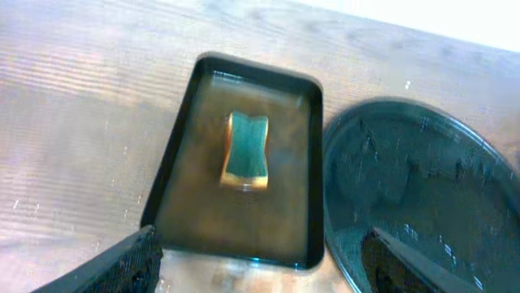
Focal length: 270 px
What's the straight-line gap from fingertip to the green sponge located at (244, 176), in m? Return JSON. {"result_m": 0.210}
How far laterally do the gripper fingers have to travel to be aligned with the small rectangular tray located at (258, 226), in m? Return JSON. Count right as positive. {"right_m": -0.004}
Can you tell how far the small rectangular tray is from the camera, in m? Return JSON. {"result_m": 0.307}
